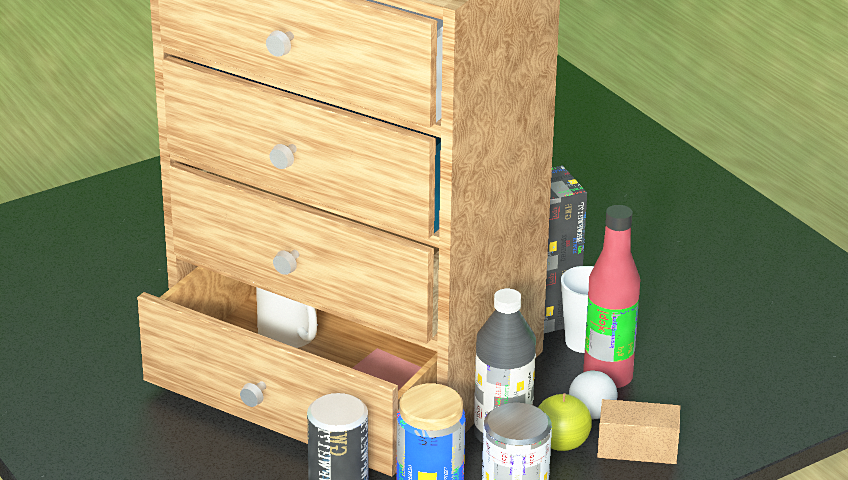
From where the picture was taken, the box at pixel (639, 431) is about 2.46 m away.
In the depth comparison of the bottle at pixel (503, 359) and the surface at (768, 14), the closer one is the bottle at pixel (503, 359).
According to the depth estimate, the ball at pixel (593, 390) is 2.52 m from the camera.
